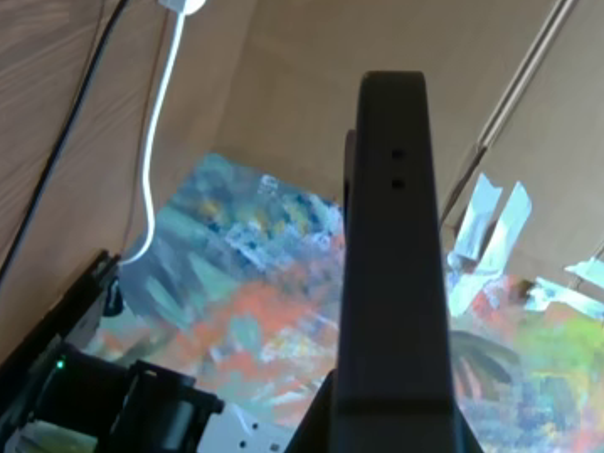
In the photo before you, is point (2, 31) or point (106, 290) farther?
point (106, 290)

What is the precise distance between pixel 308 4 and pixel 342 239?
435 mm

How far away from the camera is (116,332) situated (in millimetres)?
1288

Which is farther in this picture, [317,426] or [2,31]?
[2,31]

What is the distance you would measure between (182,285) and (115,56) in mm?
786

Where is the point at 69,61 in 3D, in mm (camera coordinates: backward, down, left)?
(-386, -110, 151)

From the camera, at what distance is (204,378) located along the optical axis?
1326mm

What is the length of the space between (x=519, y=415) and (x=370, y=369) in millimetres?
1358

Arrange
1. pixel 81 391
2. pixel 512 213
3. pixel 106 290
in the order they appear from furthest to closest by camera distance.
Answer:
1. pixel 512 213
2. pixel 106 290
3. pixel 81 391

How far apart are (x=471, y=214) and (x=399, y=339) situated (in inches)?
37.75

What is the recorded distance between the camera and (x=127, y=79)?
493 mm

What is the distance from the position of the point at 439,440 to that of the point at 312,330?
1152 mm

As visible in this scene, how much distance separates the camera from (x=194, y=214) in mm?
1090

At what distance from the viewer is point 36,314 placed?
1.735 feet

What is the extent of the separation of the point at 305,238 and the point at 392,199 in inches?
38.61

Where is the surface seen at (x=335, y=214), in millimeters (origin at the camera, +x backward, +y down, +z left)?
(-1035, -23, -67)

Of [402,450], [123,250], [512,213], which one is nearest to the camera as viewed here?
[402,450]

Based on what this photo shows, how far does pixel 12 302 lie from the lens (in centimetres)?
46.8

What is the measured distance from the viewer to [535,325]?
110.3 centimetres

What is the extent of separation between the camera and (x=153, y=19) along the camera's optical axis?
49.1 centimetres

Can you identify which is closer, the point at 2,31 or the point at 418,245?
the point at 418,245

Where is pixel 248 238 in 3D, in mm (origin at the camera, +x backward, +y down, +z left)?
(-1097, 21, 98)

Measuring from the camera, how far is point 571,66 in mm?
809
